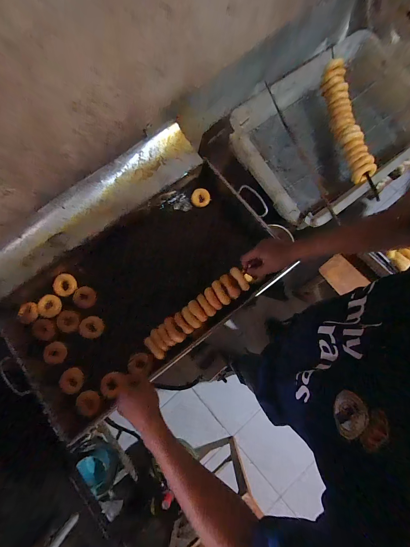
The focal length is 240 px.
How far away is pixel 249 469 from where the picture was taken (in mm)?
1263

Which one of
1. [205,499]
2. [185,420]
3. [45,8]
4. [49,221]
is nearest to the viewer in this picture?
[205,499]

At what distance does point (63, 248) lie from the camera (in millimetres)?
778

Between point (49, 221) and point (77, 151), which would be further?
point (49, 221)

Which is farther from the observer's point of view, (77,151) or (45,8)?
(77,151)

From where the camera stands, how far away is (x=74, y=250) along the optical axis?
2.551 feet

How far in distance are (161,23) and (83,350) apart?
918mm

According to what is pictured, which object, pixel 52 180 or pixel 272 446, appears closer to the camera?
pixel 52 180

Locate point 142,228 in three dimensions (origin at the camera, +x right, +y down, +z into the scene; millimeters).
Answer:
(-230, -157, 899)

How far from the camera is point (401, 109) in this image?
96.1cm

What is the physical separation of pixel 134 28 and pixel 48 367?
36.00 inches

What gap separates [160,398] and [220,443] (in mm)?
447

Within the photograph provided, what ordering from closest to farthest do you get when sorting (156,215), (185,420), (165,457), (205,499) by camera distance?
(205,499)
(165,457)
(156,215)
(185,420)

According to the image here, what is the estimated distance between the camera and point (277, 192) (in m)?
0.83

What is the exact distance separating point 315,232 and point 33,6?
825mm

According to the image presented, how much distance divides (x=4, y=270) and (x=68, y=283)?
0.563 feet

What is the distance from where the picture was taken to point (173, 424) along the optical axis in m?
1.31

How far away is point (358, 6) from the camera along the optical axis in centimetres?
90.5

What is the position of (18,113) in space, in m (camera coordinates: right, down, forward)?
(-0.389, -0.328, 0.523)

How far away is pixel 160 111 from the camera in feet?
2.56

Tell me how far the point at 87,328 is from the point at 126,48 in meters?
0.73

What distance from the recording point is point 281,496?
3.945 ft

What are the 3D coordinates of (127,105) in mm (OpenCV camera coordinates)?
(-212, -451, 696)
